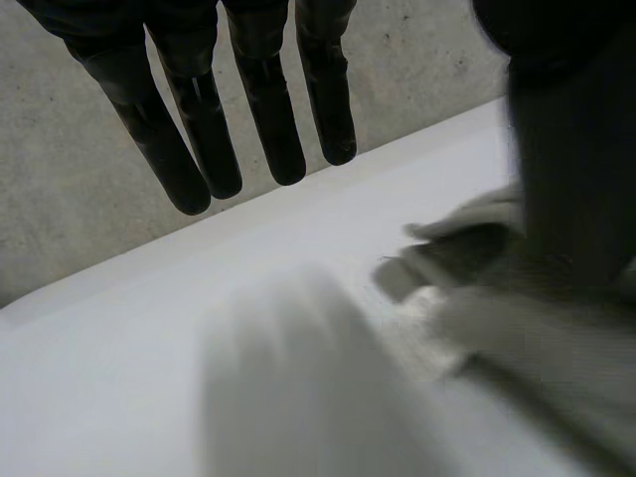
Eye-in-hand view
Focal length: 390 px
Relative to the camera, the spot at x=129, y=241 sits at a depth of 57 cm.
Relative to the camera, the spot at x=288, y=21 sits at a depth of 54 cm.
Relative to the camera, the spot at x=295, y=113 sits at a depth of 58 cm.
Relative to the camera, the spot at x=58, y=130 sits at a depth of 50 cm.
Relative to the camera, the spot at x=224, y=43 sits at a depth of 53 cm.
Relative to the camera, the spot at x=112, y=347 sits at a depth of 28 cm.
